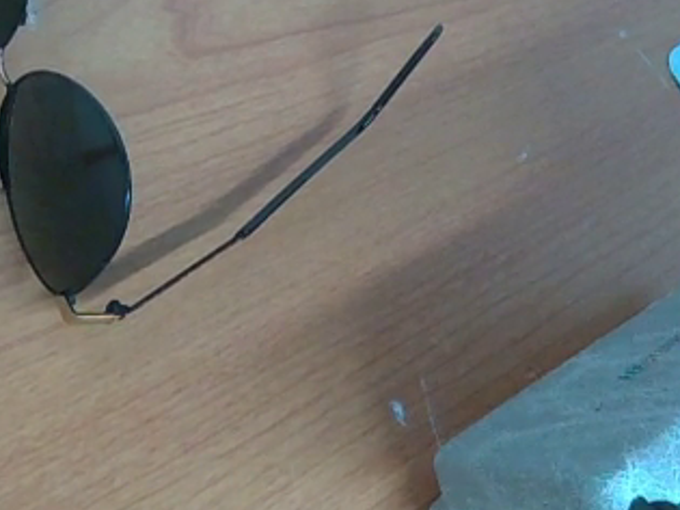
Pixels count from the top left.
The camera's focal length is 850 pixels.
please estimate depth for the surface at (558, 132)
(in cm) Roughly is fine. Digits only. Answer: 33
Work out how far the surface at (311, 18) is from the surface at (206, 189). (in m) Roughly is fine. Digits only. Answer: 0.08
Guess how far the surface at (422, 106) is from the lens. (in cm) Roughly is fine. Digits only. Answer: 31
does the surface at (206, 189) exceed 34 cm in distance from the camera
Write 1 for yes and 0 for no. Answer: 0
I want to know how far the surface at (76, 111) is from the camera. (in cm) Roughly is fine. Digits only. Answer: 20
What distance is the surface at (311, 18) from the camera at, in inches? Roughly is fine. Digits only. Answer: 12
